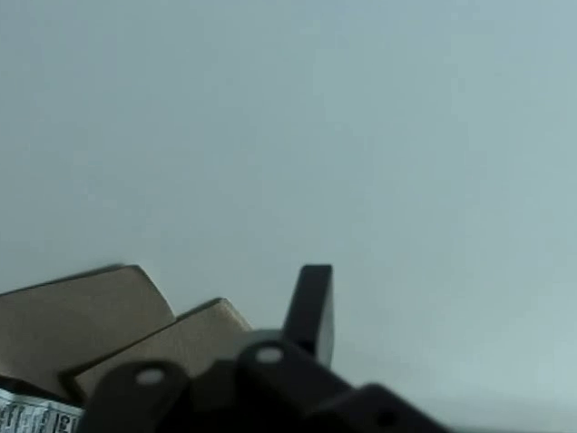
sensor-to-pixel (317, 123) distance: 11.7 inches
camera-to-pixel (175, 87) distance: 11.6 inches
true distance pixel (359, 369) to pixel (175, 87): 7.2 inches
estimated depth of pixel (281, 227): 12.9 inches
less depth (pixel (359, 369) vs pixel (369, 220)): Pixel (369, 220)
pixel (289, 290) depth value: 13.7 inches
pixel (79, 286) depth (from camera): 14.0 inches
